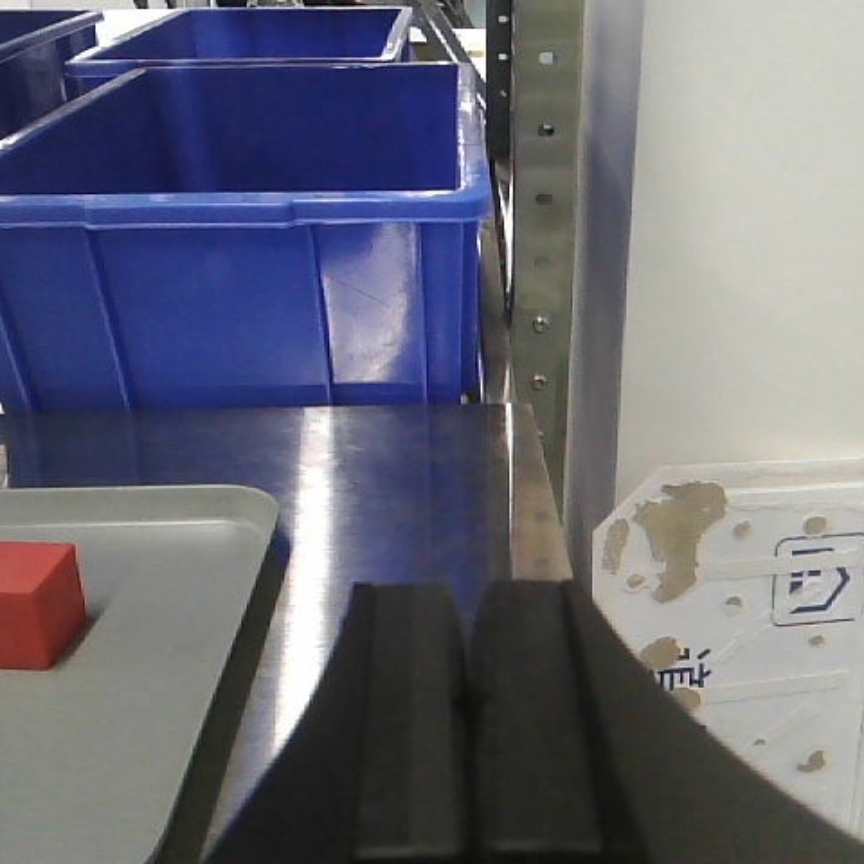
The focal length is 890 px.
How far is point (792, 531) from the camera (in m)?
0.869
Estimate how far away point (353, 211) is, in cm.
52.8
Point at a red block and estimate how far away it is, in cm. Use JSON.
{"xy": [11, 603], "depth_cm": 33.9}
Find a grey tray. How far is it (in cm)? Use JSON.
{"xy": [56, 765], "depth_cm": 30.7}
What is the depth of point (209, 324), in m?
0.577
